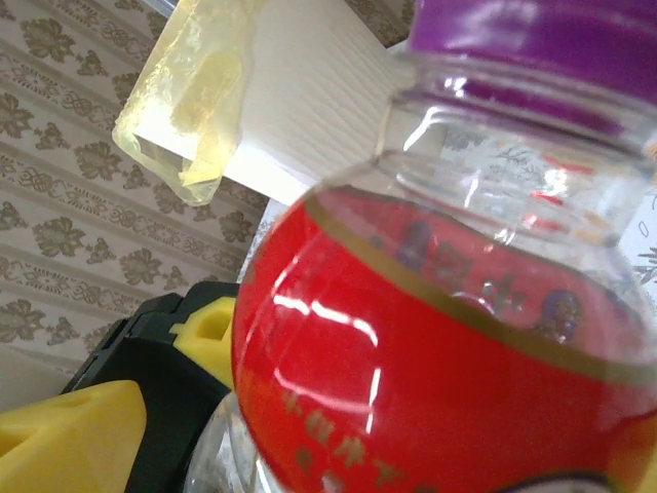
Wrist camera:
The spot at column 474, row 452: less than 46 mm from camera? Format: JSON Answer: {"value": false}
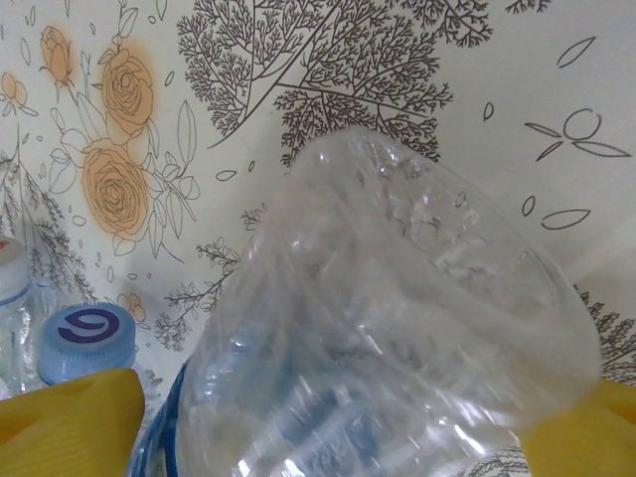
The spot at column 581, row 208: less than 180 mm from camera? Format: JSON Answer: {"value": true}
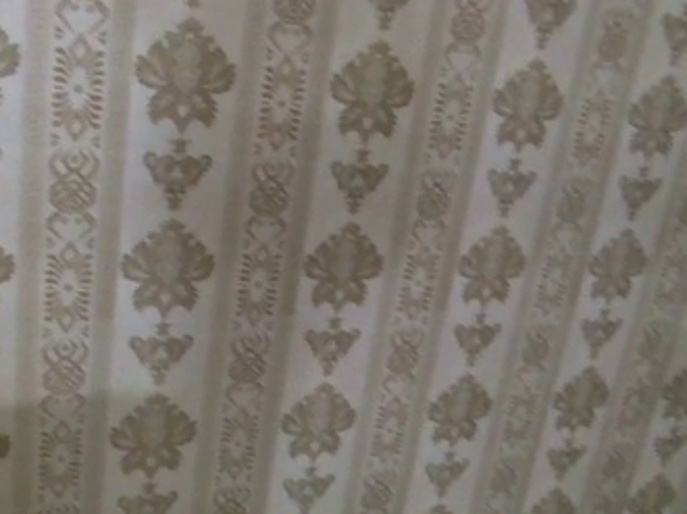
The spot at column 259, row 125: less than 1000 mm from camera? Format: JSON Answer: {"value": true}
